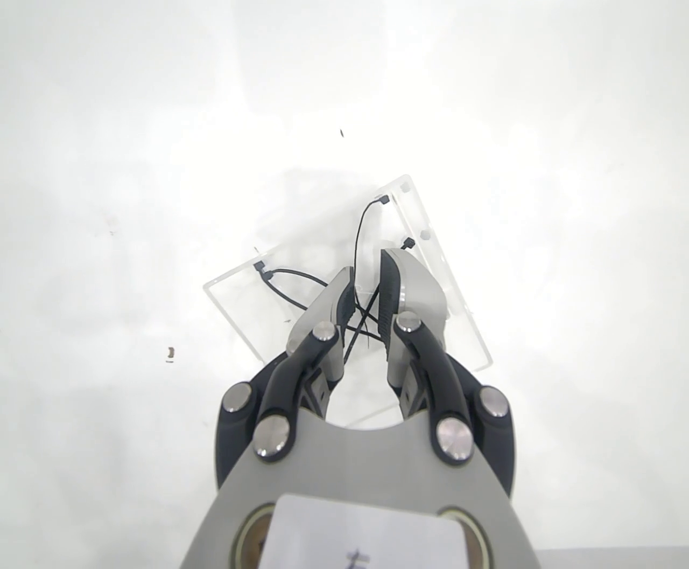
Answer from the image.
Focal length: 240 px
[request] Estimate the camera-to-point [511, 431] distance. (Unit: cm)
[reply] Around 6.3cm
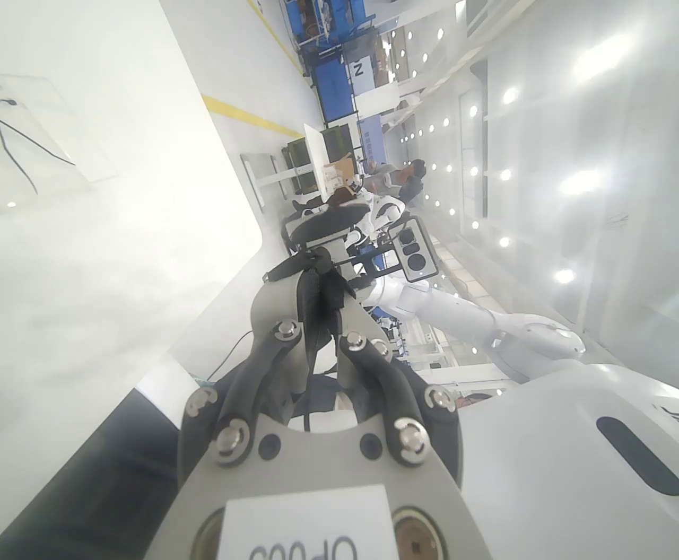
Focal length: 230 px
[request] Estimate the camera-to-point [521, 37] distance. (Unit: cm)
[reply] Around 393.9cm
